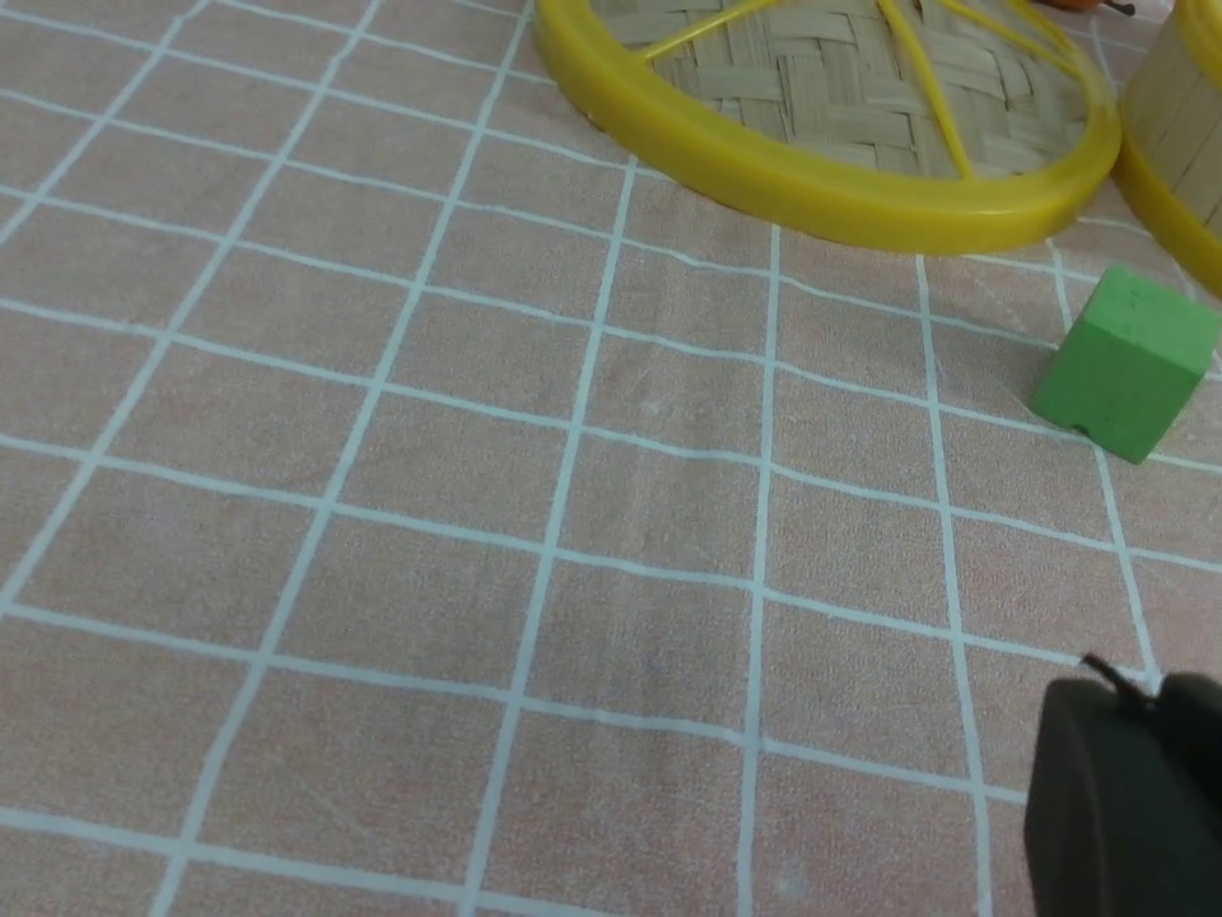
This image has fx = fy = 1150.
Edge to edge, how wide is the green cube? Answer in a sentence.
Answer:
From the image, the width of the green cube is estimated at 1.4 in.
